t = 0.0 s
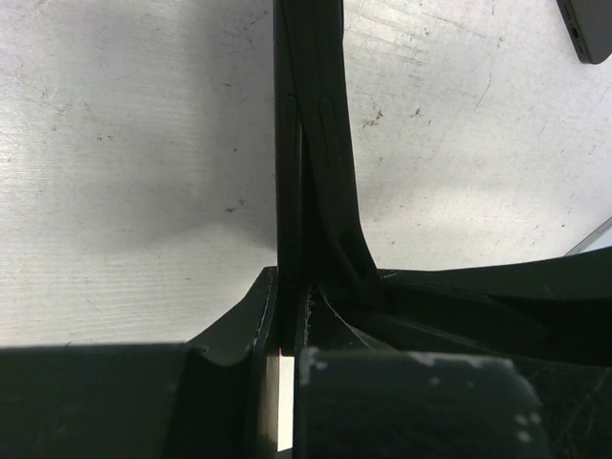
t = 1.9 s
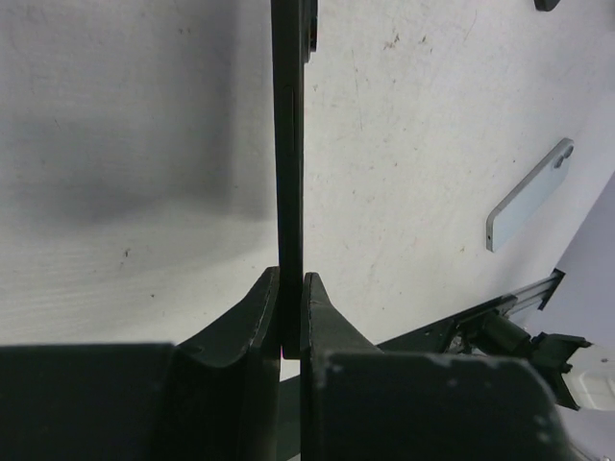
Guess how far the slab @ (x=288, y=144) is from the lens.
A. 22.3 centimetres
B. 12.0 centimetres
B

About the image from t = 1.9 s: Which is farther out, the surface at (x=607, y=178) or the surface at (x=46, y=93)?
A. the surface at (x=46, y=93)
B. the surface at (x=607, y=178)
B

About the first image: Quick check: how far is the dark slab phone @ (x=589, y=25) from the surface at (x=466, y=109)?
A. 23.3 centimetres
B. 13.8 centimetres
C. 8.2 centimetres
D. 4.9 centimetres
C

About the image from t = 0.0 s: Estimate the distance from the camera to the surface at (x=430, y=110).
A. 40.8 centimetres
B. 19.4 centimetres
B

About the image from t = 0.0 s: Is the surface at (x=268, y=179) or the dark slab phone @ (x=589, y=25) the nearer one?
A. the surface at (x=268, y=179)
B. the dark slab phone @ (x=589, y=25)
A

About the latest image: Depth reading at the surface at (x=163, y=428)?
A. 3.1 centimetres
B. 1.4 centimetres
A

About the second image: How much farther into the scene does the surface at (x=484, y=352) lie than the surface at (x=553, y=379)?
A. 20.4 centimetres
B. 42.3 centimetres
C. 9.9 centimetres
C

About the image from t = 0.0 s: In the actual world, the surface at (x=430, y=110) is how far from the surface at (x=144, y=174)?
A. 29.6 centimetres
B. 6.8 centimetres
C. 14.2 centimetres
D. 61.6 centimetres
C

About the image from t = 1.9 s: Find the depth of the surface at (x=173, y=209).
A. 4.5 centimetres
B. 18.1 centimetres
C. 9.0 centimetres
B

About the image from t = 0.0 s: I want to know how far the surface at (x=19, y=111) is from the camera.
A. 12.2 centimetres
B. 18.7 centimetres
A

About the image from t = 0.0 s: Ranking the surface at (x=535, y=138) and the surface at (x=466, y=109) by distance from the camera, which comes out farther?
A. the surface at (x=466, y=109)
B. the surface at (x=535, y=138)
B

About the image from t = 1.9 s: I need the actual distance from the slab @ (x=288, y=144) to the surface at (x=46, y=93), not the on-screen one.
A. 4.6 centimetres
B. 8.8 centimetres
B

